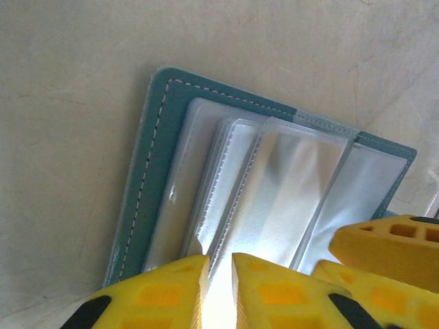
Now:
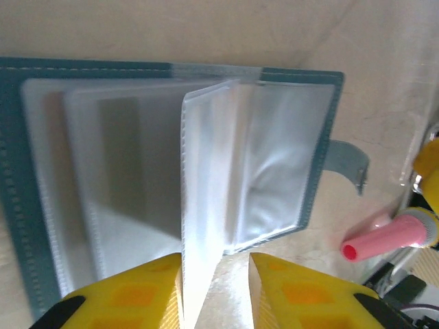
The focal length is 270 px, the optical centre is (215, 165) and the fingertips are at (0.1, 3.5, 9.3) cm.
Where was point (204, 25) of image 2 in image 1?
[307, 77]
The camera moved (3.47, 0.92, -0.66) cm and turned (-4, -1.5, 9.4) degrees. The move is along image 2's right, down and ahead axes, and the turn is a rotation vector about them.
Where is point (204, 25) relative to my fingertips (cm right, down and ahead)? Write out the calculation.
Match in image 1: (307, 77)
Lens distortion: small
With the camera's turn undone = (307, 77) rotated by (4, 1.5, -9.4) degrees = (300, 40)
Shift in x = 300 - 204 = 96 px
Pixels from centre = 300 - 215 = 85 px
Depth = (focal length * move right - pixels from centre * move ahead) / shift = (270 * 3.47 - 85 * (-0.66)) / 96 = (936.9 - (-56.1)) / 96 = 993 / 96 = 10.3 cm
Right of the camera = (x - centre x) * depth / focal length = (204 - 215) * 10.3 / 270 = -0.4 cm
Down from the camera = (y - centre y) * depth / focal length = (25 - 165) * 10.3 / 270 = -5.3 cm
Offset = (right, down, depth) - fingertips = (-0.4, -5.3, 10.3) - (0.1, 3.5, 9.3) = (-0.5, -8.8, 1.0) cm
Between the fingers? no
